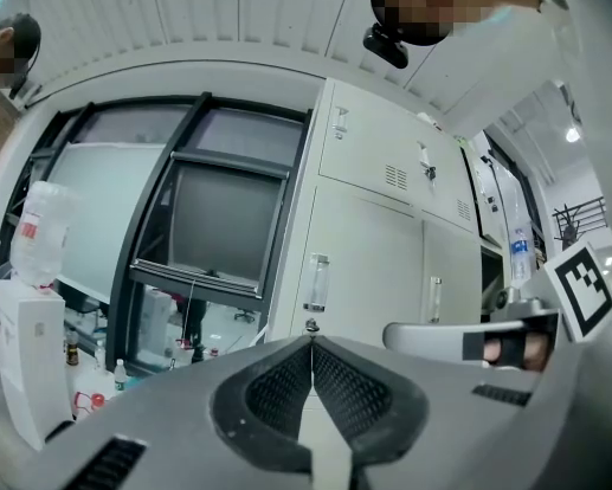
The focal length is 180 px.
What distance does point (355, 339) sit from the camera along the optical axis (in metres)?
0.311

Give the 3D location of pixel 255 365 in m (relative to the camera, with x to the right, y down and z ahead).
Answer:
(-0.022, 0.052, 0.067)

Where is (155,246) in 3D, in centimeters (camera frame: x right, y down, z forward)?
(-100.4, 0.7, 98.9)

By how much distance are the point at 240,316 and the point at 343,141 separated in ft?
3.606

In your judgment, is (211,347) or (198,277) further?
(211,347)

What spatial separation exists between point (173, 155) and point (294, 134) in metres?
0.949

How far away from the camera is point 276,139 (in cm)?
133.4

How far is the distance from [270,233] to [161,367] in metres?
1.270

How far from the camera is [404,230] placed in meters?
0.391

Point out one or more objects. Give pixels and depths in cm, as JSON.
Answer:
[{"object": "locker door", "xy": [356, 268], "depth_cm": 34.5}]

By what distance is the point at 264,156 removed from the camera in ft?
4.193

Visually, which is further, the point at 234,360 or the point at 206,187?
the point at 206,187

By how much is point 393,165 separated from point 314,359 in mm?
499

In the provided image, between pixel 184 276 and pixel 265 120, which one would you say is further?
pixel 265 120

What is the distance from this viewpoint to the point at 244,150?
4.113 feet

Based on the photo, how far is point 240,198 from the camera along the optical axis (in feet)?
3.749

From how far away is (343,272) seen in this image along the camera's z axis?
337 millimetres

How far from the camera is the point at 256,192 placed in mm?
1160
